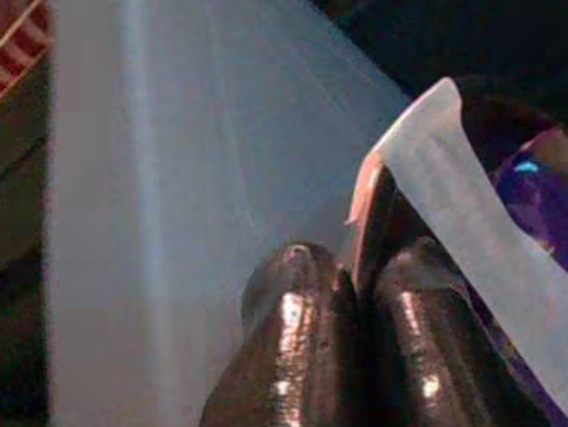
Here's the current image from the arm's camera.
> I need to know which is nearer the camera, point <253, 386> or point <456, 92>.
point <253, 386>
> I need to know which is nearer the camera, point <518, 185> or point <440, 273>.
point <440, 273>
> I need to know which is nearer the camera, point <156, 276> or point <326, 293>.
point <326, 293>
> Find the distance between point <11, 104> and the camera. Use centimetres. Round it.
39cm
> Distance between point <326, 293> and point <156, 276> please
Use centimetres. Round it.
9cm
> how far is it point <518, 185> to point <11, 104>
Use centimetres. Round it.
33cm
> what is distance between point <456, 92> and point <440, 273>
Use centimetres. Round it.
6cm
